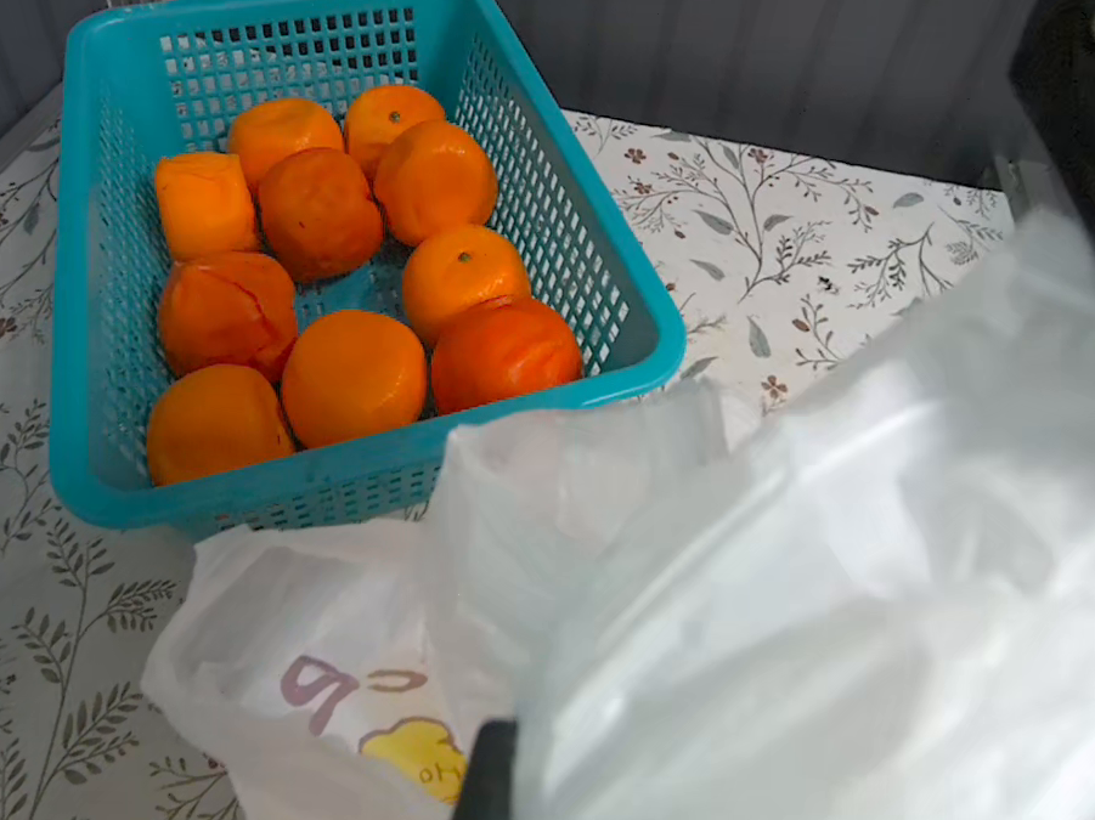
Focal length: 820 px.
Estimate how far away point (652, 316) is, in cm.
37.2
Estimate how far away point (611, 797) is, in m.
0.076
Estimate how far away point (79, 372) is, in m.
0.330
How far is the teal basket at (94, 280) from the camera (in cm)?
37.7
